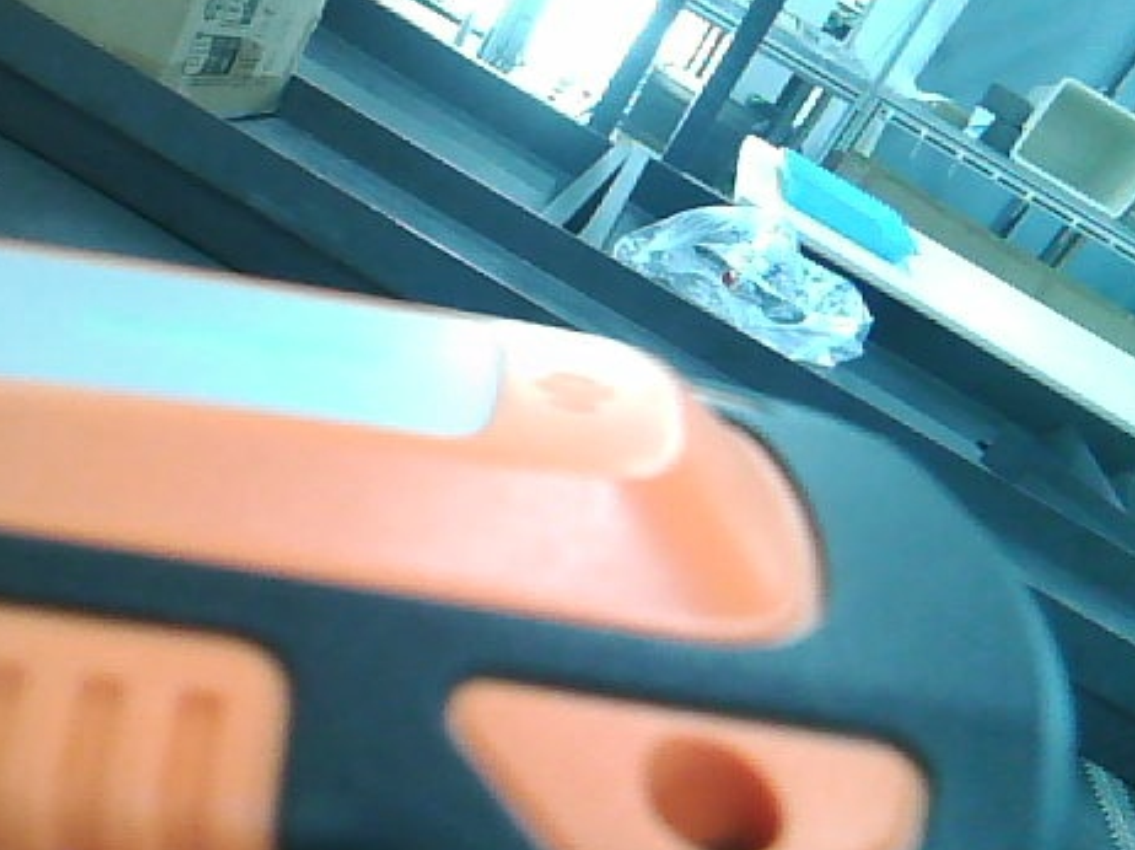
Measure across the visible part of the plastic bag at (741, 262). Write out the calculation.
Actual size: about 27.1 cm
Edge pixels: (665, 218), (865, 333)
Apparent size = sqrt((865 - 665)^2 + (333 - 218)^2) = 231 px
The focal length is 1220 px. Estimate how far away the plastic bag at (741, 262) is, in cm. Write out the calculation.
Depth = focal length * actual size / apparent size = 1220 * 27.1 / 231 = 143.1 cm
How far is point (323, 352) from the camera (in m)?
0.083
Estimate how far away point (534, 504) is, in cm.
6.9
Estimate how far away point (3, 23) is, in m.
0.711
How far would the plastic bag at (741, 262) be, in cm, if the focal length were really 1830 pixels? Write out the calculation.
Depth = focal length * actual size / apparent size = 1830 * 27.1 / 231 = 214.7 cm
